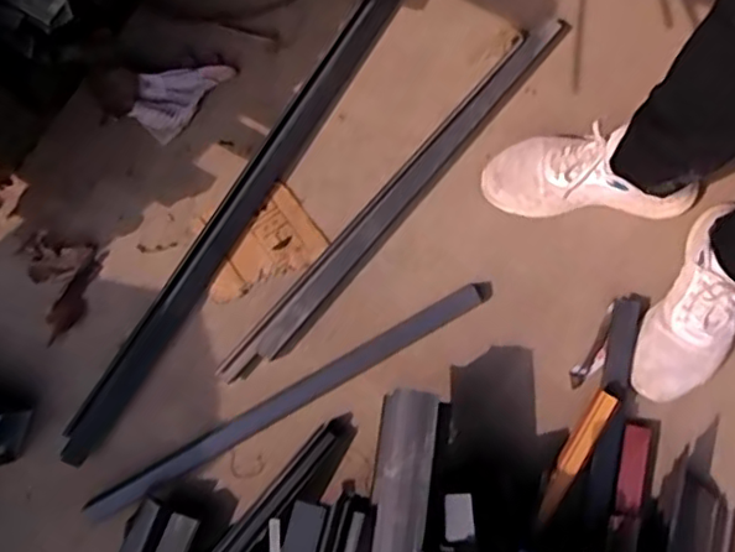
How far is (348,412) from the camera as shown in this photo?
3.143 ft

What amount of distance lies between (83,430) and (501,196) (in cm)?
65.2

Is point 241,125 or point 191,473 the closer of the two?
point 191,473

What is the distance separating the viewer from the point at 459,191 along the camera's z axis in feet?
3.332

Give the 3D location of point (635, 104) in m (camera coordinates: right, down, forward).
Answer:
(0.397, -0.254, 1.041)

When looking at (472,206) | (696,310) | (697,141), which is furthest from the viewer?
(472,206)

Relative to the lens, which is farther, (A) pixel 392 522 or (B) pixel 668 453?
(B) pixel 668 453

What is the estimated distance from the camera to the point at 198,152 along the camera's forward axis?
3.430ft

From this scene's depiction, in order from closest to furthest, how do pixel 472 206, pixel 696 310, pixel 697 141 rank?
pixel 697 141 < pixel 696 310 < pixel 472 206

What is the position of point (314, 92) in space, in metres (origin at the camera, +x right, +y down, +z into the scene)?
(-0.077, -0.268, 1.024)

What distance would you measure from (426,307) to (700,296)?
1.150 feet

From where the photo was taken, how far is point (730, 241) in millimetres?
827

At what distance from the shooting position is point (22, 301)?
101.1 centimetres

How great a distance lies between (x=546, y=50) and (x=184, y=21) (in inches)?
21.84

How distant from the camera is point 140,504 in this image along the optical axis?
3.086ft

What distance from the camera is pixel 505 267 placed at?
99.6cm

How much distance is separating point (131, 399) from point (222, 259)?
0.227m

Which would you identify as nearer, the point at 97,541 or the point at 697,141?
the point at 697,141

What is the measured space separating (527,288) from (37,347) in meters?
0.694

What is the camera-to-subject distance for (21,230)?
104.4 cm

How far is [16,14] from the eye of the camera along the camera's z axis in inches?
30.44

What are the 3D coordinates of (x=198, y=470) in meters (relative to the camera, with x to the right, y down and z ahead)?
(-0.231, 0.266, 0.960)

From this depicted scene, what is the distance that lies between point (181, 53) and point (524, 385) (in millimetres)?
712
